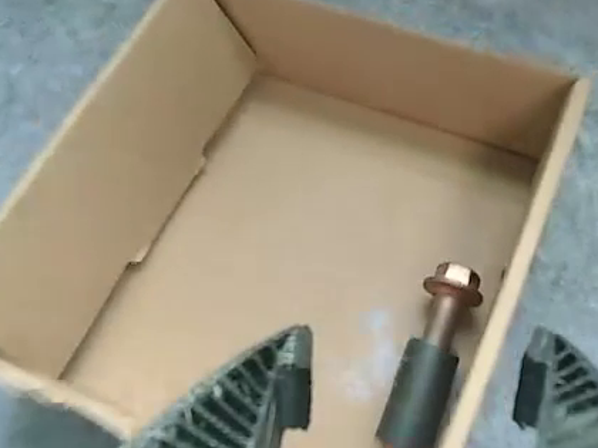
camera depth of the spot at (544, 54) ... 0.264 metres
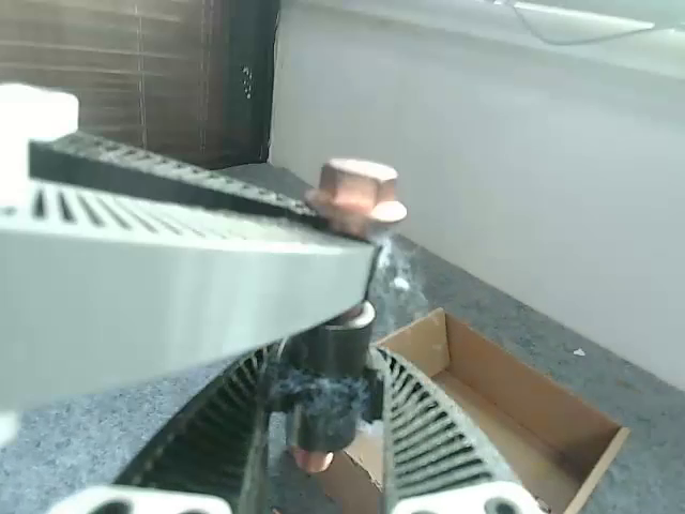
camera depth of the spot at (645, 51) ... 0.382 metres
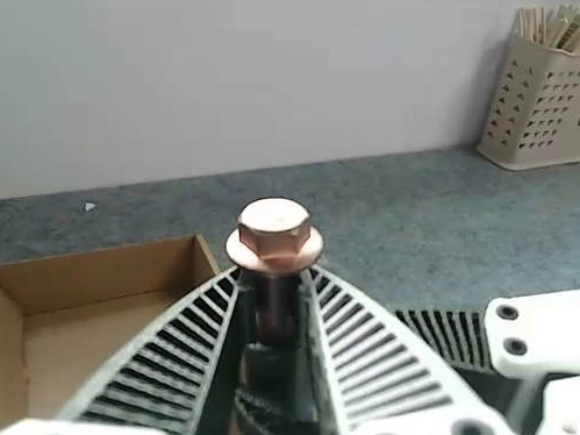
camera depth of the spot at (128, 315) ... 0.385 metres
